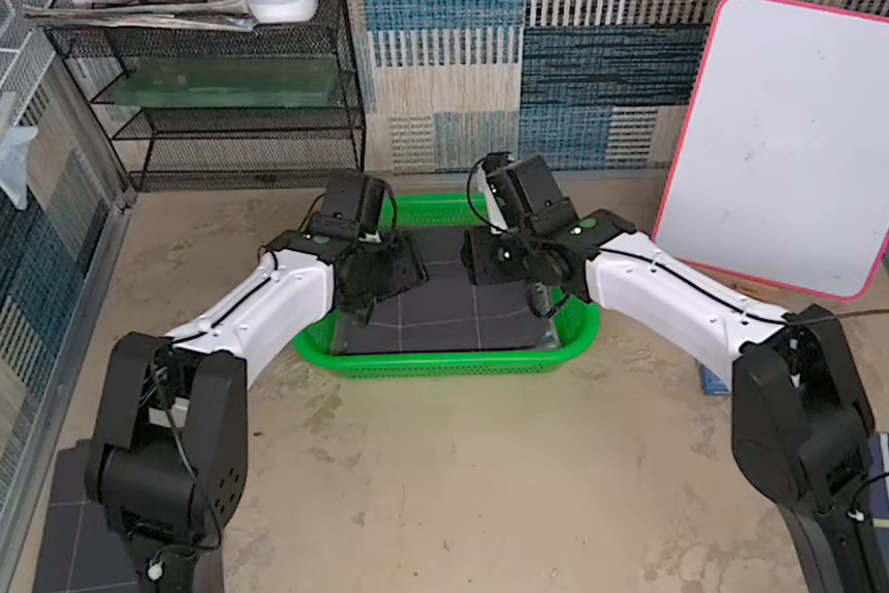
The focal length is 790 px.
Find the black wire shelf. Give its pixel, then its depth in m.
(274, 106), 0.948 m
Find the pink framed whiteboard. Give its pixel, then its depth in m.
(810, 124), 0.940 m
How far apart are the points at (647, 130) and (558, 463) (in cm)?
54.9
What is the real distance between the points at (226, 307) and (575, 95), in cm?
71.0
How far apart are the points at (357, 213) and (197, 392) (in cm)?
30.8
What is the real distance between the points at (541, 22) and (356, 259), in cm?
49.4
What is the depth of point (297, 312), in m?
0.66
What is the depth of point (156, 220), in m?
1.19
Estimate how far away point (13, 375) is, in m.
0.98
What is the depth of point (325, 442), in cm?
95.5
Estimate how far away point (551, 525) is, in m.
0.89
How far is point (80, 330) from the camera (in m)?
1.13
